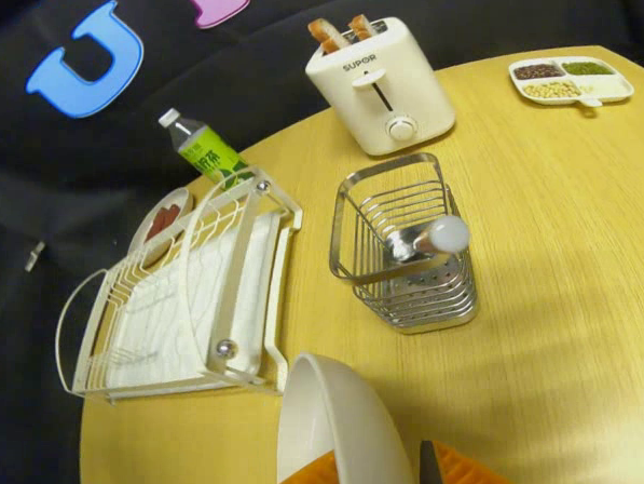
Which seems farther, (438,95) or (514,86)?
(514,86)

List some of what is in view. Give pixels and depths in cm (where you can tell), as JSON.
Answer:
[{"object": "wooden table", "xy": [624, 261], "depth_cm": 19.2}, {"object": "white plate", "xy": [352, 445]}, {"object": "green-labelled bottle", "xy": [203, 148], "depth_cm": 49.1}, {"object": "white dish rack", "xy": [187, 299]}, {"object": "white toaster", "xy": [379, 88], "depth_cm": 34.4}, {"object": "divided snack tray", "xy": [571, 80], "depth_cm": 33.7}]

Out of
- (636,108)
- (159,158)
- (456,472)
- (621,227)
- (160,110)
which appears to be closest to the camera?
(456,472)

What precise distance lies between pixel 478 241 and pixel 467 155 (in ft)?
0.465

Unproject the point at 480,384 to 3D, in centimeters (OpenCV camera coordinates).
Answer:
(10.6, 10.9, 20.3)

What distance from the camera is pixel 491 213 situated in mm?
290

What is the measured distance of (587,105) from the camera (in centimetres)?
29.7

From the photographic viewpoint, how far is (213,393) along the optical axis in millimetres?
344

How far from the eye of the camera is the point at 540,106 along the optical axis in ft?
1.183

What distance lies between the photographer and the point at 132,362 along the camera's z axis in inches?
17.97

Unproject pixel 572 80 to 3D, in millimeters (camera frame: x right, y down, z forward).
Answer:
(302, -273, 336)

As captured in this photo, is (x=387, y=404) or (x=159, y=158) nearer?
(x=387, y=404)

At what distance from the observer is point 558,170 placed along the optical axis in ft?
0.922

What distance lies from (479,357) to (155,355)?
40.8cm

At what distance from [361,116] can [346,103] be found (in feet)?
0.083

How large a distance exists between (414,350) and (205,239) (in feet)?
1.318

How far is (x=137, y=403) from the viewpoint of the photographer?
419 mm

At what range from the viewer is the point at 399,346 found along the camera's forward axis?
0.258 metres
